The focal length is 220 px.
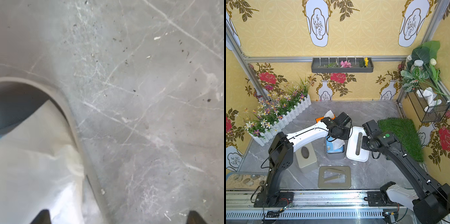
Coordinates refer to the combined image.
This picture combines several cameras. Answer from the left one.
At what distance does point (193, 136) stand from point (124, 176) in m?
0.07

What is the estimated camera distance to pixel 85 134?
185 millimetres

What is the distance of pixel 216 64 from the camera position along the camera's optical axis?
0.663 feet

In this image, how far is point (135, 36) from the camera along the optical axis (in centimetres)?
18.5

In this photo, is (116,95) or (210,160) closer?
(116,95)

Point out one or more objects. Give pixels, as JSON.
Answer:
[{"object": "tissue paper", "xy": [8, 180]}]

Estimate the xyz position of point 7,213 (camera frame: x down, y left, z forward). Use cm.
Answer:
(4.2, 4.6, 10.2)

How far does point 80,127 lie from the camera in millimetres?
184

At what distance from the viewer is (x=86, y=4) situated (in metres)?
0.17

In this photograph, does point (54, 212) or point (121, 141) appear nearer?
point (54, 212)

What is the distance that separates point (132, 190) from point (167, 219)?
0.04 meters

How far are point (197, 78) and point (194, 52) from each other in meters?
0.02

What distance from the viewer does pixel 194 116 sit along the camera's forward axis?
203mm

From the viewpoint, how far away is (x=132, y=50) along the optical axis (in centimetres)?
18.5

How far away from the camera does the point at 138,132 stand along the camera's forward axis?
19.4 centimetres

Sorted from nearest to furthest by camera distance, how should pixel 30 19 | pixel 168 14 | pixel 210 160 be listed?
pixel 30 19 < pixel 168 14 < pixel 210 160

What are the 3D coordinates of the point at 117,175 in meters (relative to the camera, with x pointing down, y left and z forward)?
(0.050, -0.005, 0.194)

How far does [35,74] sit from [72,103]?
0.116 ft
